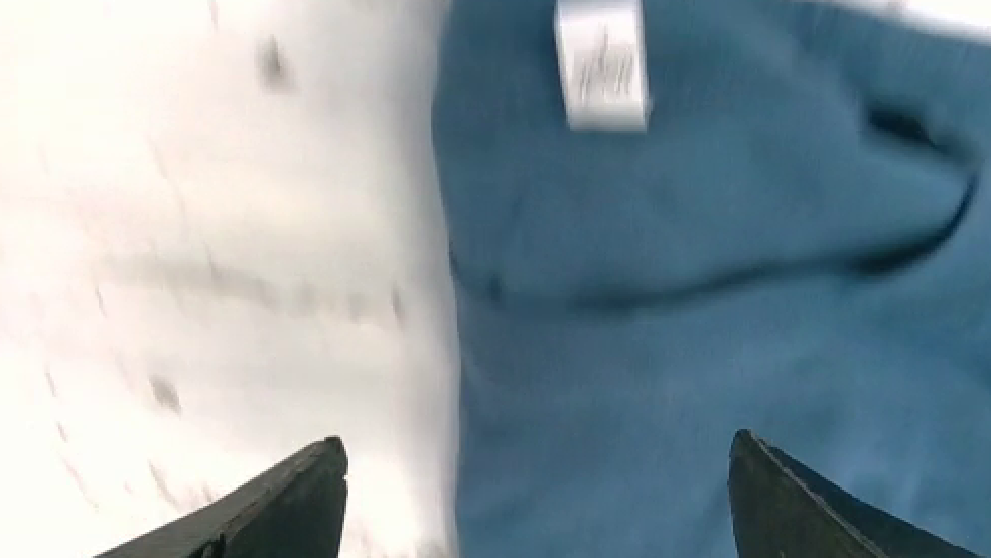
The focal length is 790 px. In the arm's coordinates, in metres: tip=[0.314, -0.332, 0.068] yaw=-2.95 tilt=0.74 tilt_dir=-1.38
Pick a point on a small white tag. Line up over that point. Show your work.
Small white tag: at (599, 19)
Spot straight below the gripper: (538, 416)
Gap right in the image ≈ 0.011 m
Gap up in the image ≈ 0.077 m
Image right, in the arm's axes = (cos(yaw), sin(yaw)) = (cos(-2.95), sin(-2.95)) = (-0.982, -0.190)
Image up, in the arm's axes = (-sin(yaw), cos(yaw)) = (0.190, -0.982)
Move = gap right × image right + gap up × image up = 0.011 × (-0.982, -0.190) + 0.077 × (0.190, -0.982) = (0.004, -0.078) m
Target = tip + move = (0.314, -0.332) + (0.004, -0.078) = (0.318, -0.410) m
Distance to move = √(0.004² + (-0.078)²) = 0.078 m
Already lined up (within 0.02 m)? 0.078 ≥ 0.02, so no
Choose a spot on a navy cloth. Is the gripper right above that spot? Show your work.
Navy cloth: at (881, 287)
Spot straight below the gripper: (538, 416)
Gap right in the image ≈ 0.077 m
Gap up in the image ≈ 0.031 m
Image right, in the arm's axes = (cos(yaw), sin(yaw)) = (cos(-2.95), sin(-2.95)) = (-0.982, -0.190)
Image up, in the arm's axes = (-sin(yaw), cos(yaw)) = (0.190, -0.982)
Move = gap right × image right + gap up × image up = 0.077 × (-0.982, -0.190) + 0.031 × (0.190, -0.982) = (-0.070, -0.045) m
Target = tip + move = (0.314, -0.332) + (-0.070, -0.045) = (0.244, -0.377) m
Distance to move = √((-0.070)² + (-0.045)²) = 0.083 m
Lined up (within 0.02 m)? 0.083 ≥ 0.02, so no
